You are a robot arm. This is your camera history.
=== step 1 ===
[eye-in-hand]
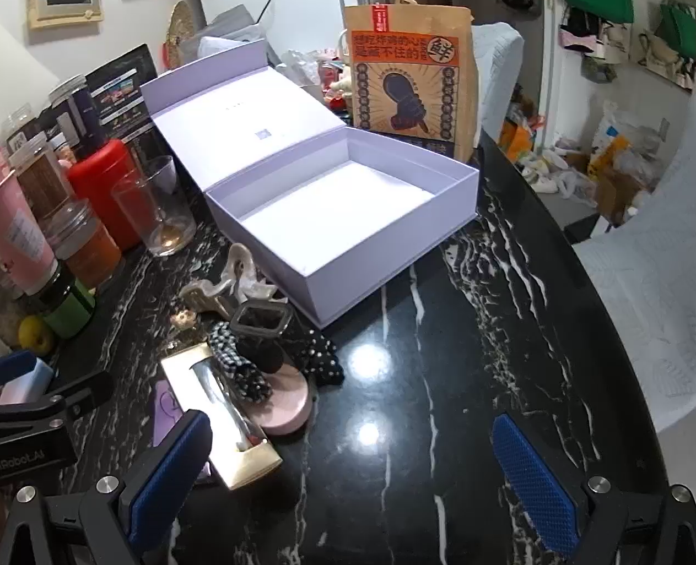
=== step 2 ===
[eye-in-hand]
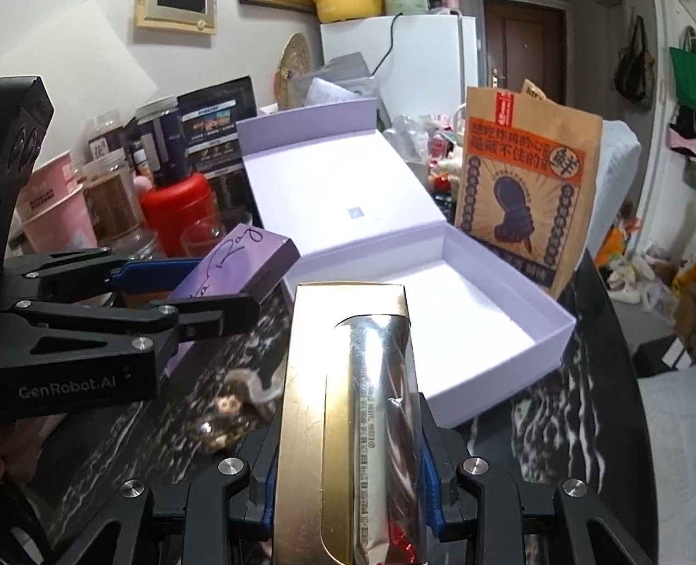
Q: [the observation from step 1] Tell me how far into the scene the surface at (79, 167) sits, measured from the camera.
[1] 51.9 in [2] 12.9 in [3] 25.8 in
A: [2] 12.9 in
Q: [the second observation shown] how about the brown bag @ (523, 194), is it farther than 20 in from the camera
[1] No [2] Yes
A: [1] No
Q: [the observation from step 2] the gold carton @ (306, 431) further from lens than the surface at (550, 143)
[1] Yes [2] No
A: [2] No
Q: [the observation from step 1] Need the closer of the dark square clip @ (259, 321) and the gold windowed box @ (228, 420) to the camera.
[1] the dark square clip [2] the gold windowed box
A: [2] the gold windowed box
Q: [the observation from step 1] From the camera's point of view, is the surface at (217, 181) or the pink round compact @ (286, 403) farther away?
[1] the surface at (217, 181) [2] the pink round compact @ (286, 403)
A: [1] the surface at (217, 181)
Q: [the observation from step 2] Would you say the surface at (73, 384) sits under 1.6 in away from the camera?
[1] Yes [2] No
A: [2] No
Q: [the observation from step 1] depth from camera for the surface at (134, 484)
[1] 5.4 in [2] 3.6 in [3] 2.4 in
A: [3] 2.4 in
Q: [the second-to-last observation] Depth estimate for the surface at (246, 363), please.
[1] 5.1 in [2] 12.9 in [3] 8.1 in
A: [3] 8.1 in
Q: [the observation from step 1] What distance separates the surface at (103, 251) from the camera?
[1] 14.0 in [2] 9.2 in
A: [1] 14.0 in
